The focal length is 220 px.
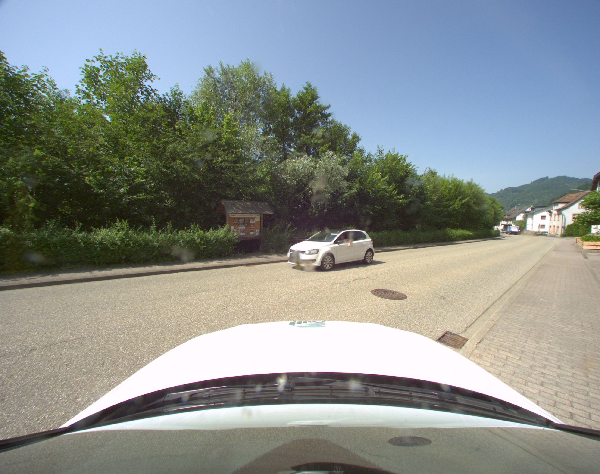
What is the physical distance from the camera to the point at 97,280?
6.04 m

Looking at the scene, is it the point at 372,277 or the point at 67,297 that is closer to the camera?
the point at 67,297

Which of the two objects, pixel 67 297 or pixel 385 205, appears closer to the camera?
pixel 67 297

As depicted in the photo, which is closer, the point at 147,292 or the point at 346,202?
the point at 147,292

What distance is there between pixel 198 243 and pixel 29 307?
5.13 m

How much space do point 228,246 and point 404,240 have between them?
51.8 feet

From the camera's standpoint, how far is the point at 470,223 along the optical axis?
47668 mm

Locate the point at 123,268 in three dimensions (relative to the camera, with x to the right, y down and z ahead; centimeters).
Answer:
(-565, 103, 703)

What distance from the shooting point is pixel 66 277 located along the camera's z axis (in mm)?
5776

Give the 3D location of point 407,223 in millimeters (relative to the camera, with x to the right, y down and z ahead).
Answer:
(11714, -1348, 25576)

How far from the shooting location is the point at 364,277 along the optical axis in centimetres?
675

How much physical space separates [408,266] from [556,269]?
5964 millimetres

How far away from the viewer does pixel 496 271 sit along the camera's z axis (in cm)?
878

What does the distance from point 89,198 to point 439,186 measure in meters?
41.2

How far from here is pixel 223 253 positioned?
9.69 metres

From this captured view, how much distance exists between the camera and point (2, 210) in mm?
6786

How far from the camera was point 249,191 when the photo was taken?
11.8m

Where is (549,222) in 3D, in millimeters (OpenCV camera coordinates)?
(82759, -4490, 75781)

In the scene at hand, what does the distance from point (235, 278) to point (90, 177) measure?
6.92 m

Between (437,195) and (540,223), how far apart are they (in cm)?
7984

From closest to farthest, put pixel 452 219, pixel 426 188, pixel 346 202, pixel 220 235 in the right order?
pixel 220 235
pixel 346 202
pixel 426 188
pixel 452 219

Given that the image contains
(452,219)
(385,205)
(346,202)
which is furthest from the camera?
(452,219)

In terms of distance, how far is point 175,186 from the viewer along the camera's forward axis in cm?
1026
